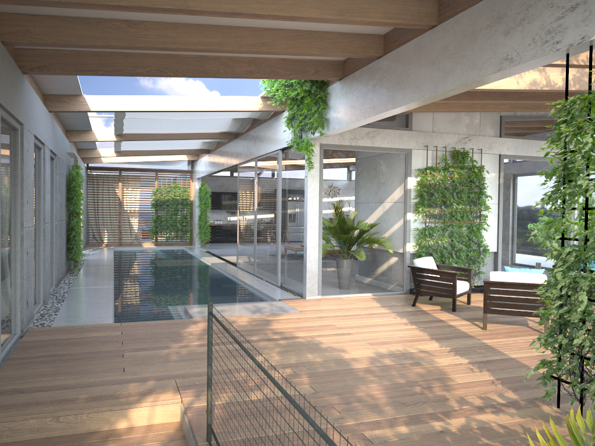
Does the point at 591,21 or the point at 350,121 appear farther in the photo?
the point at 350,121

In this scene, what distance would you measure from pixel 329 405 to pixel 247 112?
300 inches

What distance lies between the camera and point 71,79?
7.61 m

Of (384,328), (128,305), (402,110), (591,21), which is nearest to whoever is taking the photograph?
(591,21)

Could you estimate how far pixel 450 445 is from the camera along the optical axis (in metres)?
3.34

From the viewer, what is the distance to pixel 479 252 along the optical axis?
983cm

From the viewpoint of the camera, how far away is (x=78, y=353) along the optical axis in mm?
5326

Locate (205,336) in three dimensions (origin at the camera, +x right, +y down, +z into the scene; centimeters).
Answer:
(-108, 134, 610)

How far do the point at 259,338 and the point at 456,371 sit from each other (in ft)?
7.47

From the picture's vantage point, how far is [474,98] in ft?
26.8

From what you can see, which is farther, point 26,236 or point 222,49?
point 26,236

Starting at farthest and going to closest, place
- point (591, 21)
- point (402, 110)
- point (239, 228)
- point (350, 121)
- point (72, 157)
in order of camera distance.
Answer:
point (239, 228), point (72, 157), point (350, 121), point (402, 110), point (591, 21)

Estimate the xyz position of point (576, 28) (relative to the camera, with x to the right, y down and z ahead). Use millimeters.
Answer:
(1978, -1377, 3651)

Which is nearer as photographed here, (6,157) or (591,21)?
(591,21)

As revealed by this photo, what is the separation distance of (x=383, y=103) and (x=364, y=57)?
623 millimetres

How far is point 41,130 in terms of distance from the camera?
7.50 m

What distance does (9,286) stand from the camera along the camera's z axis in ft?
18.4

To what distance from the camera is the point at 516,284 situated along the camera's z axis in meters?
6.46

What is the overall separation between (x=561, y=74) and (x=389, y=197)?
10.9 feet

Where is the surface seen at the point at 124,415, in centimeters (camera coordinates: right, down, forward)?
(-132, 147, 394)

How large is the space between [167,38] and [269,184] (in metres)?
5.60

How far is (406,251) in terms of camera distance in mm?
9419

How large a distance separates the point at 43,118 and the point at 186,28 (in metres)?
3.48
